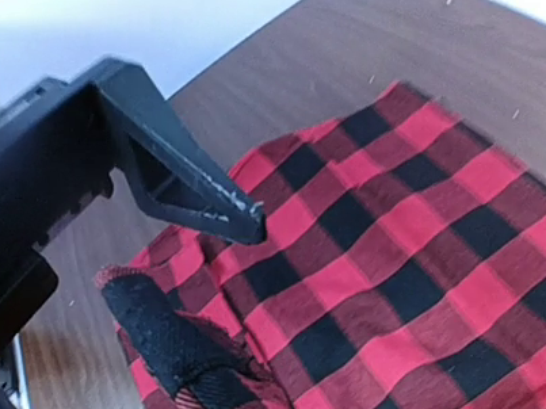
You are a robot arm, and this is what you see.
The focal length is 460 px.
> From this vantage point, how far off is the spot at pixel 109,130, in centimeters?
Roughly 16.5 centimeters.
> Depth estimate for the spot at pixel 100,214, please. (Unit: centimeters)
I'd say 54.6 centimeters.
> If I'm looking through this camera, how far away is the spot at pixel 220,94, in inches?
It's 22.4 inches away.
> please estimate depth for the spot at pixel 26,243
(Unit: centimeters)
I'd say 15.9 centimeters.
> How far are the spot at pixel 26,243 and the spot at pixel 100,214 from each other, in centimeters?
Roughly 40.5 centimeters.
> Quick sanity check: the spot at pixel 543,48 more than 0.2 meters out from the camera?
Yes
